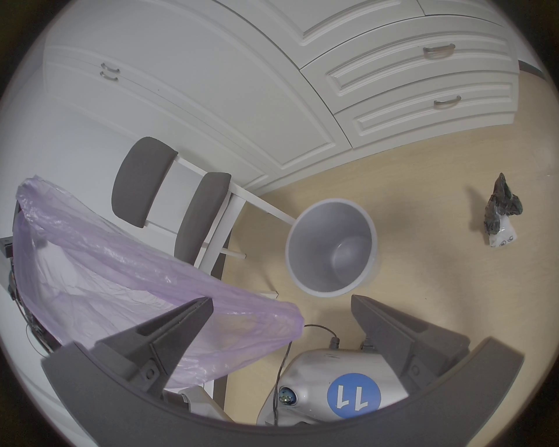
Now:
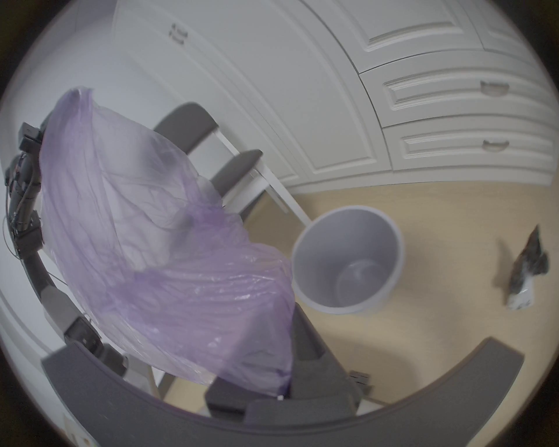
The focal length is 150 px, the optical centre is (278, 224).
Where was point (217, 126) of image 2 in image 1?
[176, 153]
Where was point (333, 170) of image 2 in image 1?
[299, 162]
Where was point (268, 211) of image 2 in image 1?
[251, 215]
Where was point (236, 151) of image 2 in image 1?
[203, 172]
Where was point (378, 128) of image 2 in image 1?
[330, 115]
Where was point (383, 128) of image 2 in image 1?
[334, 114]
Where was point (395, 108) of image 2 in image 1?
[341, 94]
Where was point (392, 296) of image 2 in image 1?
[381, 262]
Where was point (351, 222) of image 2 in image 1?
[327, 213]
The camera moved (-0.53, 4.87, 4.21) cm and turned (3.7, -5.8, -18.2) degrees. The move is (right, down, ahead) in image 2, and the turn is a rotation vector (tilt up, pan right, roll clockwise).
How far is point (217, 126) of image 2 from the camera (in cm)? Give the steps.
In image 1: (176, 153)
Lens distortion: too large to triangulate
Depth ≈ 56.5 cm
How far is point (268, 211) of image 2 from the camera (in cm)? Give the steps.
In image 1: (251, 215)
Lens distortion: small
Without the rotation = (251, 215) rotated by (-3.7, 5.8, 18.2) degrees = (269, 219)
Shift in y = 219 - 211 = 8 px, too small to triangulate
Depth ≈ 105.8 cm
